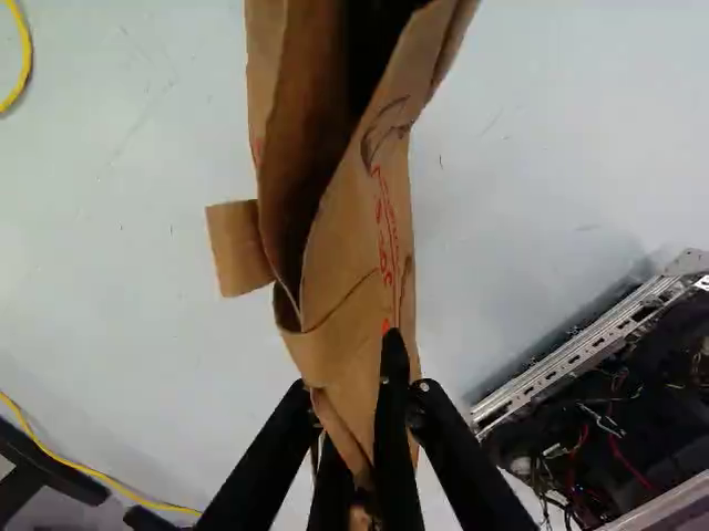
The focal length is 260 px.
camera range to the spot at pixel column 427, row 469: 71 centimeters
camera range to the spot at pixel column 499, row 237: 48 centimeters
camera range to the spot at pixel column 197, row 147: 43 centimeters
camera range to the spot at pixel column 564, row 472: 46 centimeters
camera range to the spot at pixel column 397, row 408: 11 centimeters
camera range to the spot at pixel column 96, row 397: 66 centimeters
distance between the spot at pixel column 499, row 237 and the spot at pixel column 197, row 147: 54 centimeters
